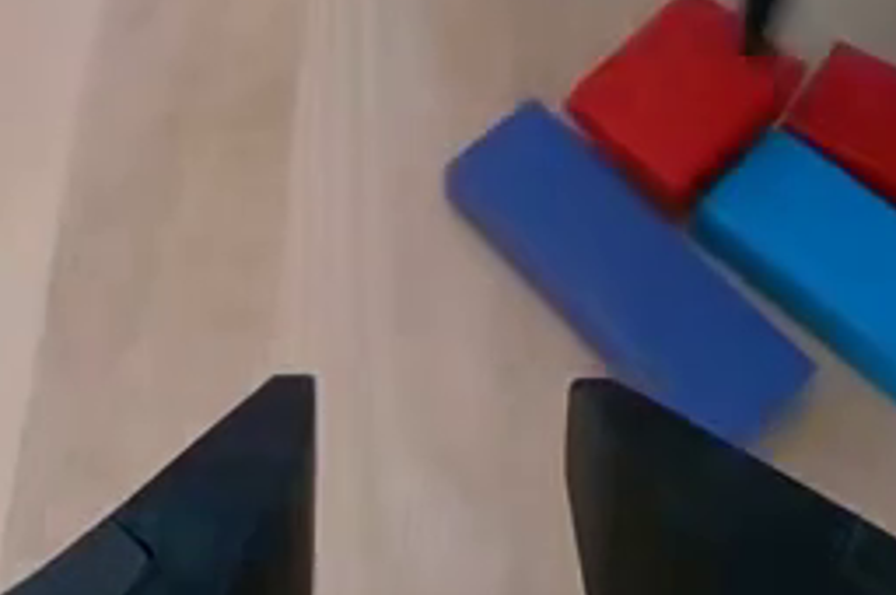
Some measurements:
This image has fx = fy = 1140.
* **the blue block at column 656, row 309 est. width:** 2.7 centimetres
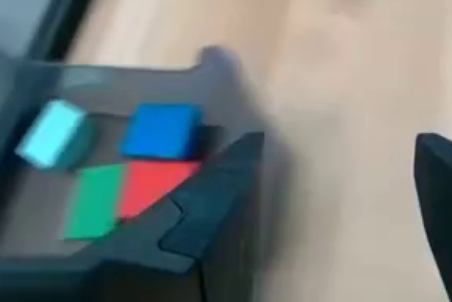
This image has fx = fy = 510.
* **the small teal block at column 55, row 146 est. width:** 3.4 centimetres
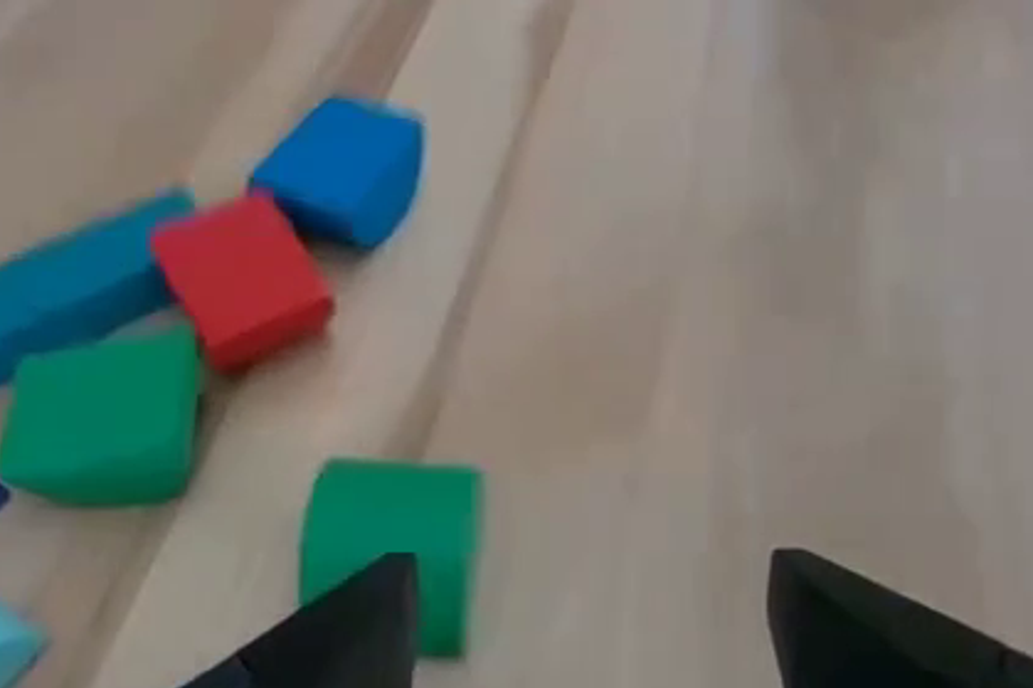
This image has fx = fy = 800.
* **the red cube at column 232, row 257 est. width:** 3.0 centimetres
